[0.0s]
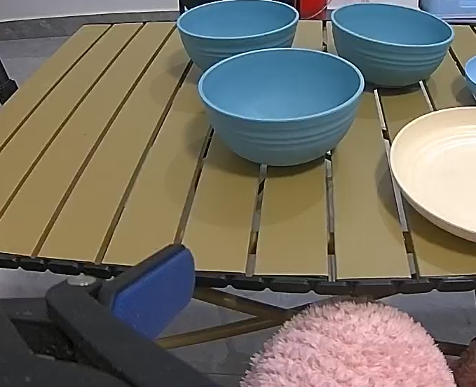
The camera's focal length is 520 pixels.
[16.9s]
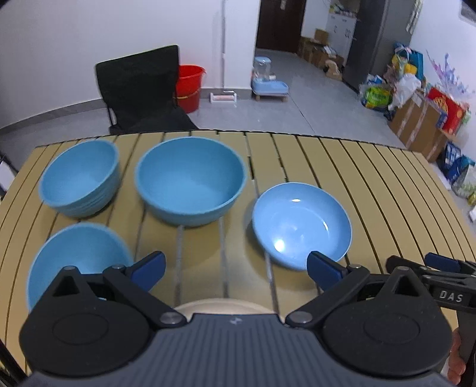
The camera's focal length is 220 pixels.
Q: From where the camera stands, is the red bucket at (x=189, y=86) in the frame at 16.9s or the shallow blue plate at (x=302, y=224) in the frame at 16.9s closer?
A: The shallow blue plate.
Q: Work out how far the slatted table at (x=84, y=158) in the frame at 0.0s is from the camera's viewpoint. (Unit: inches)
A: 20.4 inches.
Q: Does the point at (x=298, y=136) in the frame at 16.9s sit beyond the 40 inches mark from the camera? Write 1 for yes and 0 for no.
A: 0
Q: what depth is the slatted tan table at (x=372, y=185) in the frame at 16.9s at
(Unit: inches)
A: 15.6 inches.
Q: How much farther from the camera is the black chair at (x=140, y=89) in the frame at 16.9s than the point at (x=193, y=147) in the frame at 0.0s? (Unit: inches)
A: 9.8 inches.
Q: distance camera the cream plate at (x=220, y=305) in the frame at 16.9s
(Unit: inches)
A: 8.5 inches.
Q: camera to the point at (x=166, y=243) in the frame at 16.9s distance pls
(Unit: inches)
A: 11.3 inches.
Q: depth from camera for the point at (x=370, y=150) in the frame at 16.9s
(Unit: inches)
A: 18.8 inches.
